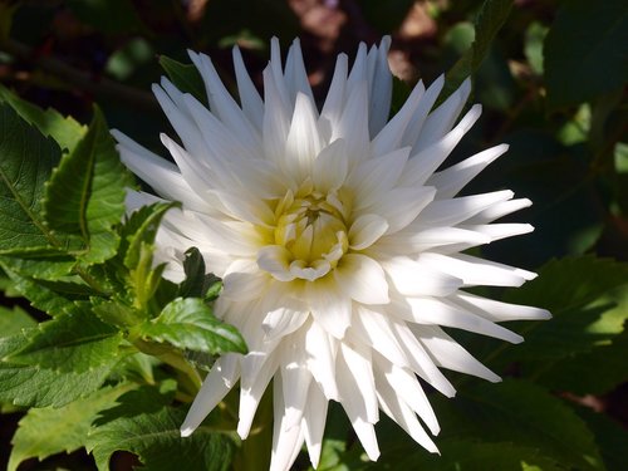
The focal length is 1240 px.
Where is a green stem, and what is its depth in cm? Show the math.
Location: (172, 362)
Edges: (129, 333), (200, 386)
Size in the image = sqrt((200 - 129)^2 + (386 - 333)^2) = 89 px
Actual size: about 3.0 cm
Depth = focal length * actual size / size in the image = 1240 * 3.0 / 89 = 41.8 cm
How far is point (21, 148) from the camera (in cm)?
39.4
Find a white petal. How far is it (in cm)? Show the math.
Location: (356, 405)
Edges: (341, 344), (373, 460)
Size in the image = sqrt((373 - 341)^2 + (460 - 344)^2) = 120 px
Actual size: about 3.8 cm
Depth = focal length * actual size / size in the image = 1240 * 3.8 / 120 = 39.3 cm
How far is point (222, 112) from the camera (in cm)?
41.0
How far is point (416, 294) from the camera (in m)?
0.381
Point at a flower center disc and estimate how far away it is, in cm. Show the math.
Location: (310, 231)
Edges: (307, 184), (313, 279)
Size in the image = sqrt((313 - 307)^2 + (279 - 184)^2) = 95 px
Actual size: about 3.1 cm
Depth = focal length * actual size / size in the image = 1240 * 3.1 / 95 = 40.5 cm
